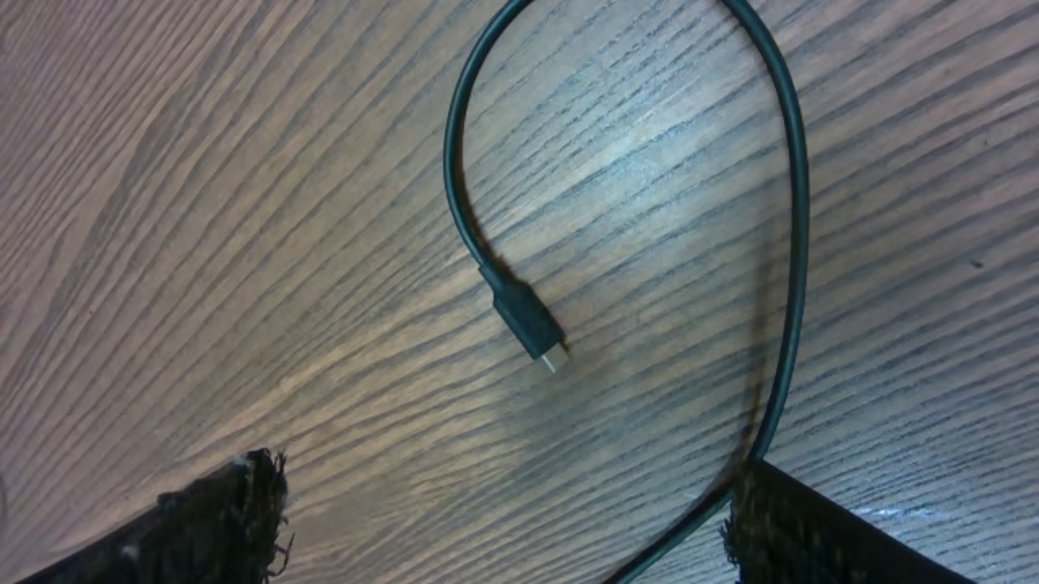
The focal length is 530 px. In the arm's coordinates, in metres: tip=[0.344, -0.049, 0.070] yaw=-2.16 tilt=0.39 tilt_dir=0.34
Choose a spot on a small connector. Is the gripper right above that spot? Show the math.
Small connector: pixel (525, 313)
Going straight down, the gripper lands at: (595, 352)
Gap right in the picture ≈ -0.023 m
Gap up in the picture ≈ 0.011 m
Picture right, in the arm's axes = (cos(yaw), sin(yaw)) = (cos(-2.16), sin(-2.16)) = (-0.556, -0.831)
Picture up, in the arm's axes = (-sin(yaw), cos(yaw)) = (0.831, -0.556)
Move = gap right × picture right + gap up × picture up = -0.023 × (-0.556, -0.831) + 0.011 × (0.831, -0.556) = (0.022, 0.013) m
Target = tip + move = (0.344, -0.049) + (0.022, 0.013) = (0.366, -0.036) m
Distance to move = √(0.022² + 0.013²) = 0.026 m
Lined up (within 0.02 m)? 0.026 ≥ 0.02, so no
